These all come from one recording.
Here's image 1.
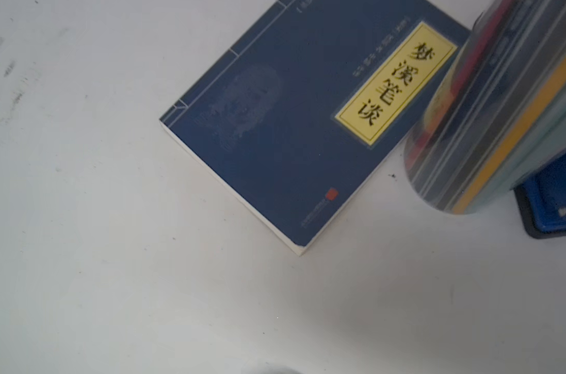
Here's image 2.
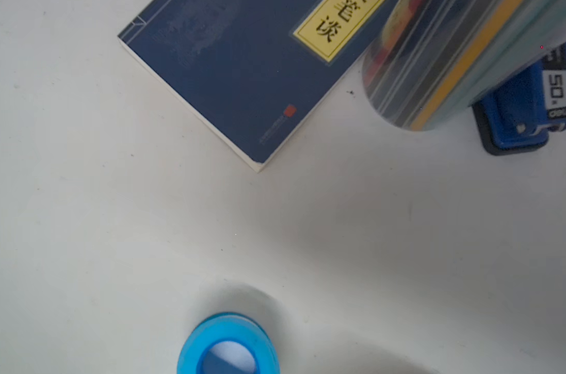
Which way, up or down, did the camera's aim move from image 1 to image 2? down
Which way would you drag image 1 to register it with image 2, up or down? up
